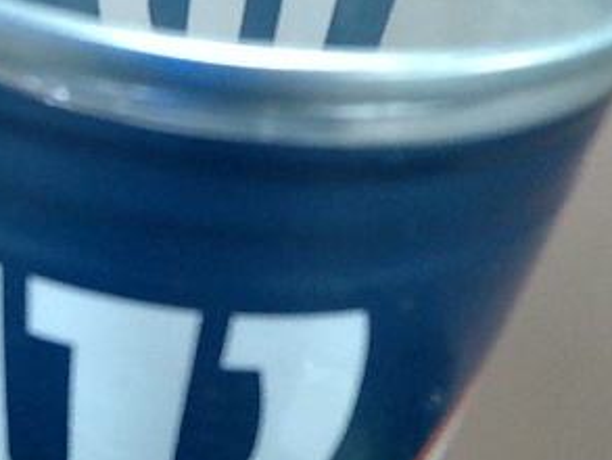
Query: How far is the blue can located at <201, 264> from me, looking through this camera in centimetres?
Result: About 7.2 cm
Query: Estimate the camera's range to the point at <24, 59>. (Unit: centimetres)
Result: About 6.1 cm
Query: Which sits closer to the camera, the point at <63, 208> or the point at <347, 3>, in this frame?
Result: The point at <63, 208>
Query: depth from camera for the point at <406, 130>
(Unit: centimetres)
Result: About 7.2 cm
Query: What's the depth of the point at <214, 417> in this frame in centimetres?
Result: About 8.1 cm
